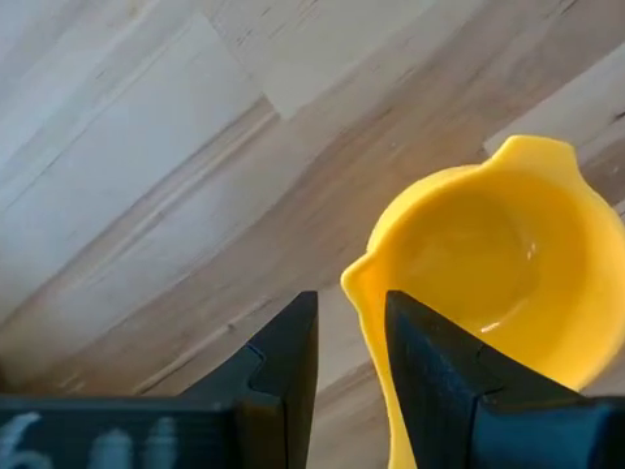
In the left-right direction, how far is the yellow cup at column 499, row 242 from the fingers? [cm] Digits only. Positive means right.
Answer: 5.0
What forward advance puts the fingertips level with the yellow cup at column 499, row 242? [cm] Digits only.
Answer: 3.5
